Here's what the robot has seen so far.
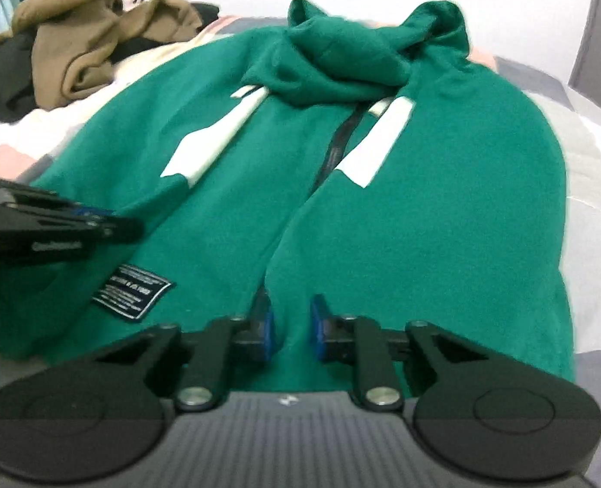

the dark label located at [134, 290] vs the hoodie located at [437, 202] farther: The hoodie.
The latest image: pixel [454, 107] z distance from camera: 29.6 cm.
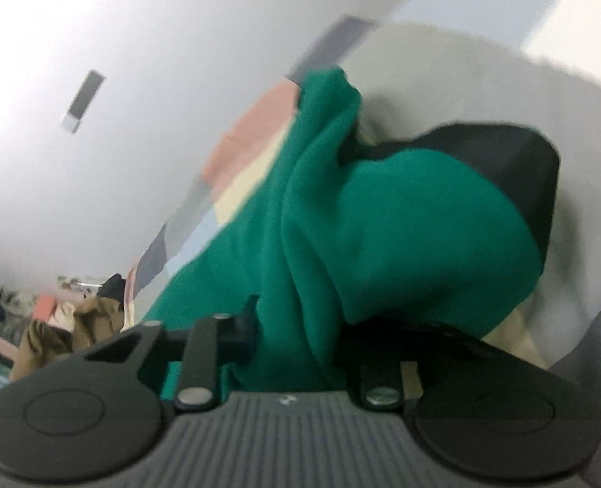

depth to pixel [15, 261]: 150.7 cm.
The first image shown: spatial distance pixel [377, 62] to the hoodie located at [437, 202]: 19.3 cm.
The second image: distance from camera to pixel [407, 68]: 29.9 cm.
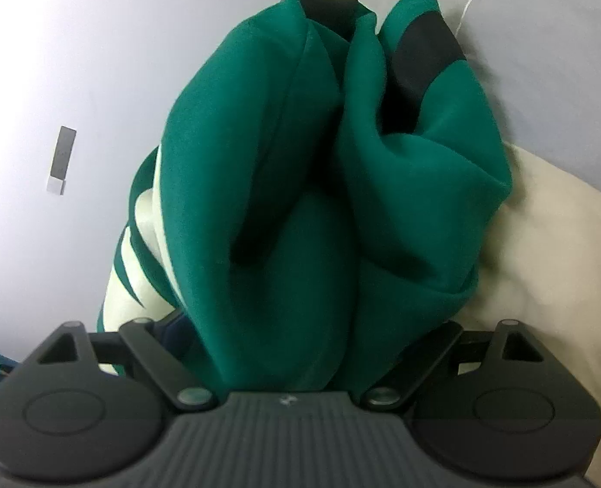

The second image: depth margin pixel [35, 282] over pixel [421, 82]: 136.1 cm.
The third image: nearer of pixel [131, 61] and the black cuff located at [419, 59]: The black cuff located at [419, 59].
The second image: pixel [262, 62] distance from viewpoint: 136.4 cm.
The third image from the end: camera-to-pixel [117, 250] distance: 19.8 cm.
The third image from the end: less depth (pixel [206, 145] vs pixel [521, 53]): Pixel [206, 145].
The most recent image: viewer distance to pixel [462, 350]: 8.2 cm.
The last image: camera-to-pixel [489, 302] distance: 11.0 cm.
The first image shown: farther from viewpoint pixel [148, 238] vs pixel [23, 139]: Pixel [23, 139].
